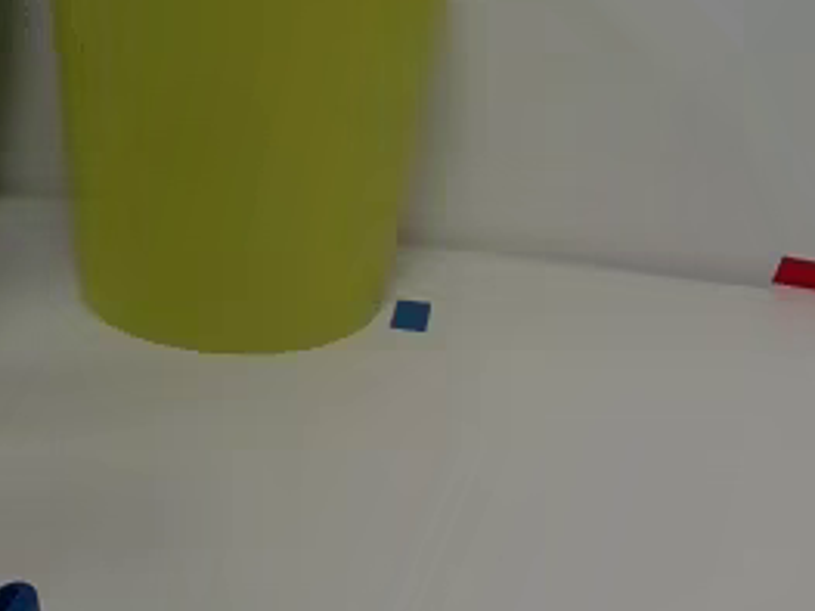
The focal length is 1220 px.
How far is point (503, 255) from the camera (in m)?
0.746
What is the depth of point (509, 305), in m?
0.677
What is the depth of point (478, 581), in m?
0.440
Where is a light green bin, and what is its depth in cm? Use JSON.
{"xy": [246, 75], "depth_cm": 52.0}
